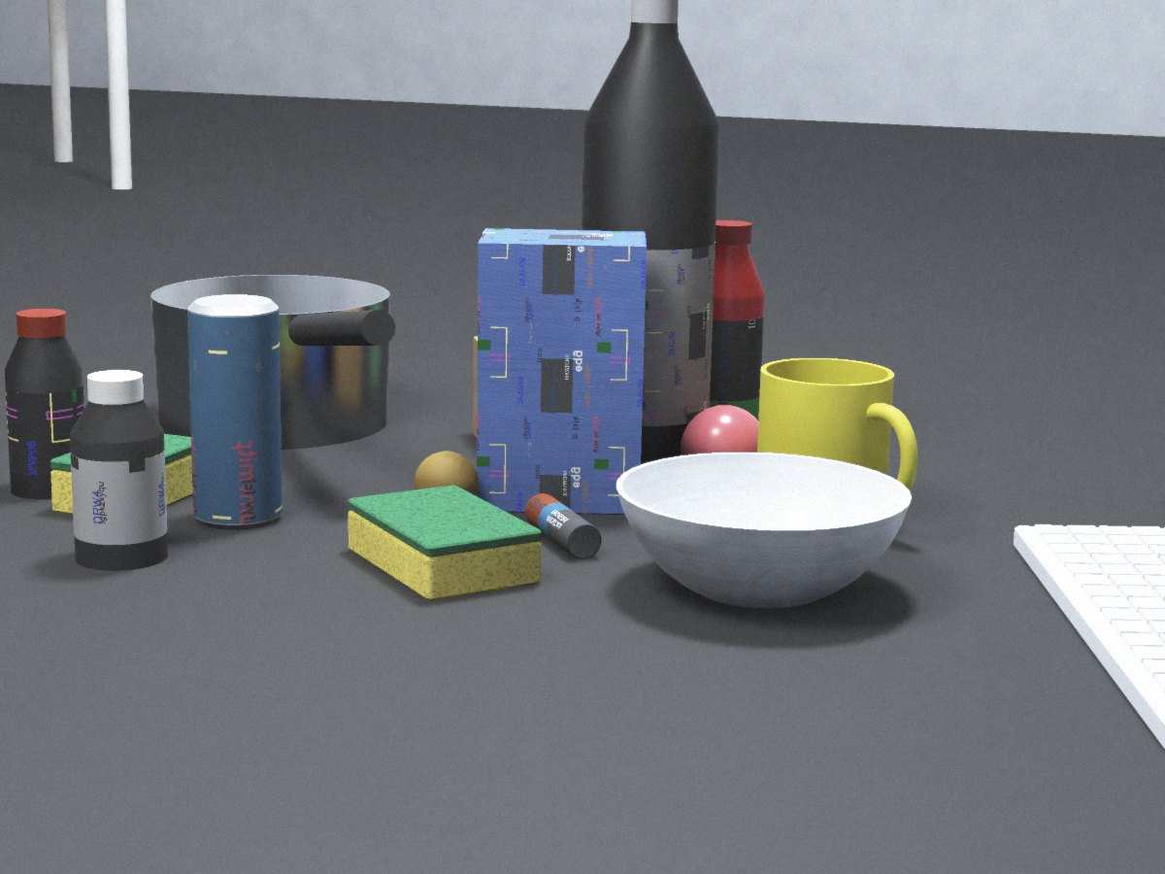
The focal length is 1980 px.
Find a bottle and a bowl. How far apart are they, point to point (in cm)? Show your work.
Bottle: pixel (41, 399), depth ~ 122.2 cm
Bowl: pixel (762, 503), depth ~ 115.0 cm
Difference across the image ~ 44.2 cm
Depth difference = 122.2 - 115.0 = 7.2 cm
Straight-line distance = sqrt(difference across the image**2 + depth difference**2) = sqrt(44.2**2 + 7.2**2) = 44.8 cm
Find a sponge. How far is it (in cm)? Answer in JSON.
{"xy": [445, 542], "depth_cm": 105.9}
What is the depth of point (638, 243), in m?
1.196
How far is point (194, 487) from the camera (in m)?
1.185
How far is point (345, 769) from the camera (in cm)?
84.1
